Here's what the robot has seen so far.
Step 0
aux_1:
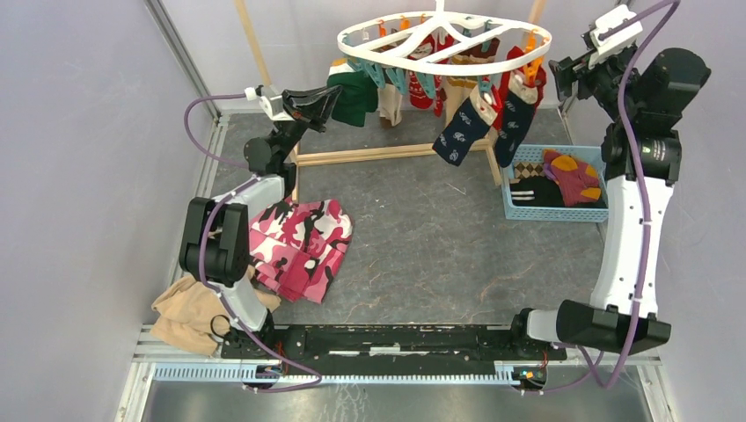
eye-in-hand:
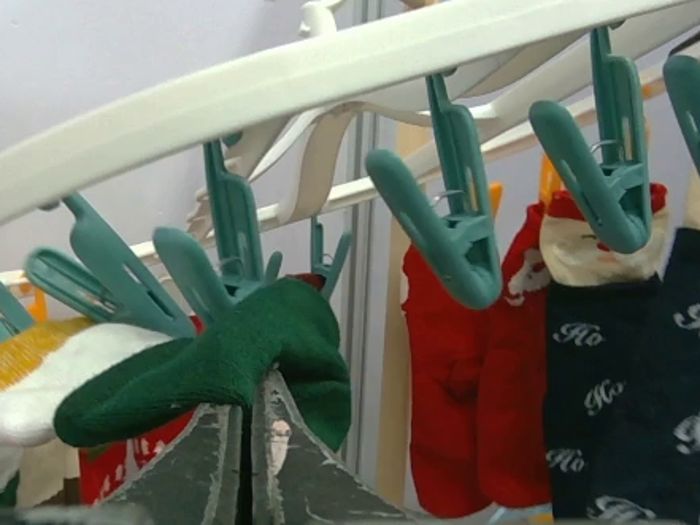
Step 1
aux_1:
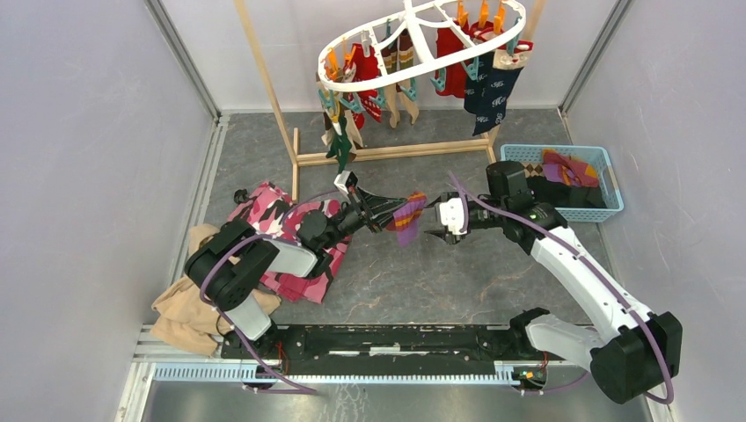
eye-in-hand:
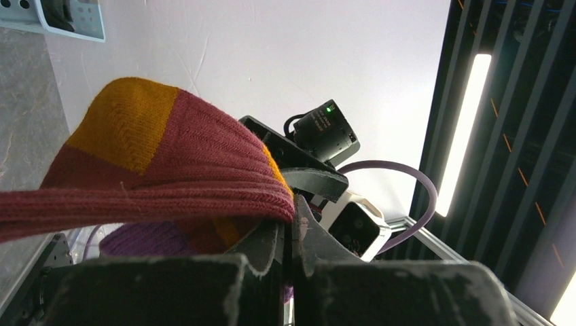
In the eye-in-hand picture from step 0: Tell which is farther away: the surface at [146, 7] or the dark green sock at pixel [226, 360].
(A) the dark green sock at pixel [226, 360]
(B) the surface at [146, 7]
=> (B) the surface at [146, 7]
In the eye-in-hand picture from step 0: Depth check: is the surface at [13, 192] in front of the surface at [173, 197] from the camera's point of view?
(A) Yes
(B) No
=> (A) Yes
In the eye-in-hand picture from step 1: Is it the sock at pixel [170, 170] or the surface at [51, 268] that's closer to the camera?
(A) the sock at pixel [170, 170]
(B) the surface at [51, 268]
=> (A) the sock at pixel [170, 170]
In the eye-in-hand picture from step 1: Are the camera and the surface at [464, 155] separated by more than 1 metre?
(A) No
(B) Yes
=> (B) Yes
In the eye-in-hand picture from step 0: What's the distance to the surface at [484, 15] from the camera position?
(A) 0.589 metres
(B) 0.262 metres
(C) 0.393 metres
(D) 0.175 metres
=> (D) 0.175 metres
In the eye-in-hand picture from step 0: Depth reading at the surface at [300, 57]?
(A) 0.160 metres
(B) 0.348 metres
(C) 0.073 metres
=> (A) 0.160 metres
